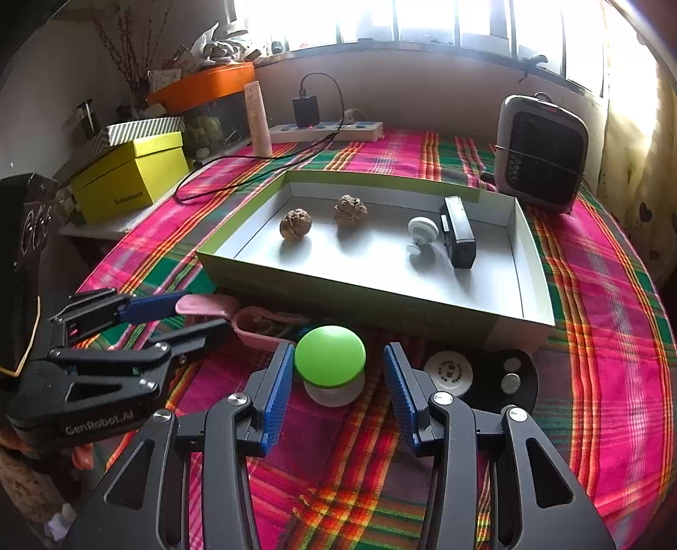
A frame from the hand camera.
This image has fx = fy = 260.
camera-to-point at [534, 418] distance ... 10.0cm.
the point at [443, 121] farther than the point at [172, 361] by ... 37.0cm.
the point at [188, 283] depth (from camera) ... 20.6cm.
the point at [349, 434] distance from viewpoint ... 11.5cm.
estimated depth of the point at [505, 249] ... 19.1cm.
estimated depth of the point at [450, 160] ... 34.3cm.
